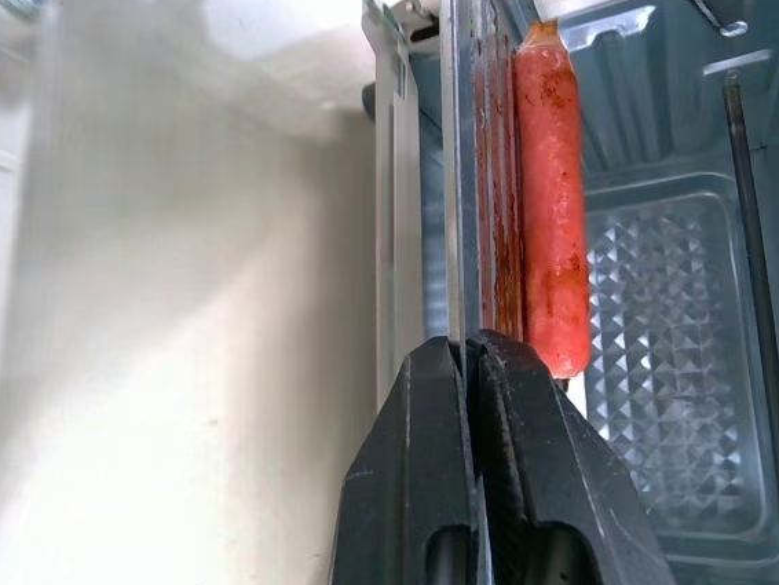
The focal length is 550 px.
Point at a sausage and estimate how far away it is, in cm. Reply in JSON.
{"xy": [551, 208], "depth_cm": 14.4}
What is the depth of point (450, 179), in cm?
10.2
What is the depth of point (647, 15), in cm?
19.7
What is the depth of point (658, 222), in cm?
30.0
